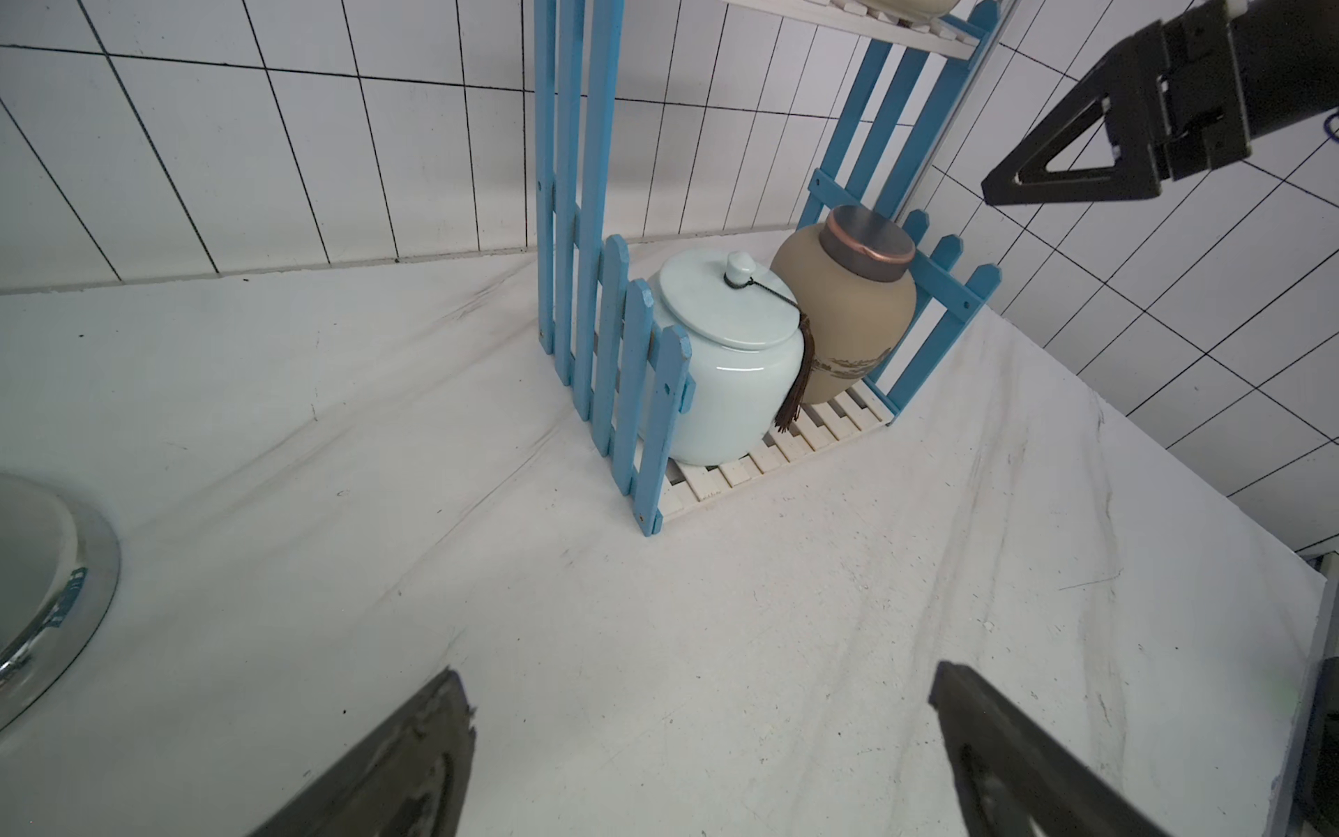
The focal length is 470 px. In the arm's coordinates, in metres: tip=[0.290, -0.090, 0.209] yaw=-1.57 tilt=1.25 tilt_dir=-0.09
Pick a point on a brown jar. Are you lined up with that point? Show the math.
Brown jar: at (844, 259)
Where the gripper would land if it went straight down: (592, 813)
Gap right in the picture ~ 0.125 m
Gap up in the picture ~ 0.289 m
Picture right, in the arm's axes = (cos(yaw), sin(yaw)) = (cos(-1.57), sin(-1.57)) = (0.001, -1.000)
Picture up, in the arm's axes = (-sin(yaw), cos(yaw)) = (1.000, 0.001)
Move = gap right * picture right + gap up * picture up = 0.125 * (0.001, -1.000) + 0.289 * (1.000, 0.001) = (0.289, -0.125) m
Target = tip + move = (0.290, -0.090) + (0.289, -0.125) = (0.579, -0.215) m
Distance to move = sqrt(0.289**2 + (-0.125)**2) = 0.315 m
Lined up (within 0.02 m)? 0.315 >= 0.02, so no
